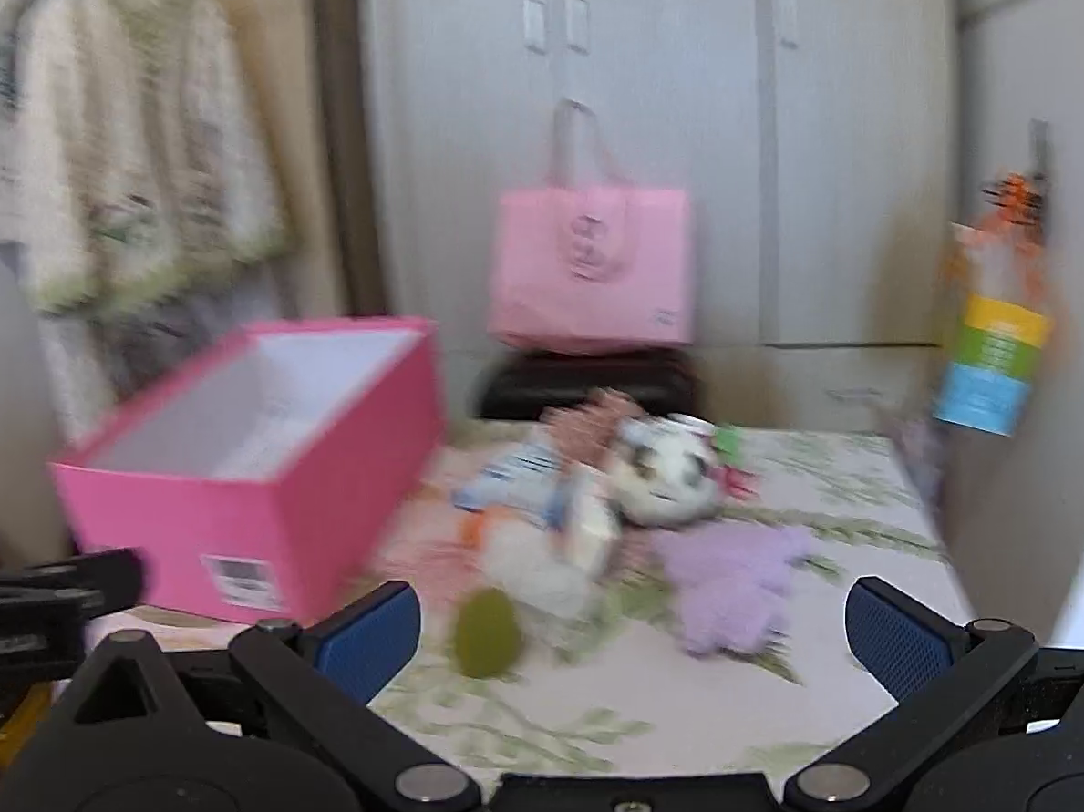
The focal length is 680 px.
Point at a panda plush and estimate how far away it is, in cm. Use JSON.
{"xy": [666, 479], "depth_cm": 44.2}
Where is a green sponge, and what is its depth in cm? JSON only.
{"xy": [489, 630], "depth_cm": 34.6}
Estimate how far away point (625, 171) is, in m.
1.117
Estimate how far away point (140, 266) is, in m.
0.911
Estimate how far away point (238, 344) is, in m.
0.570
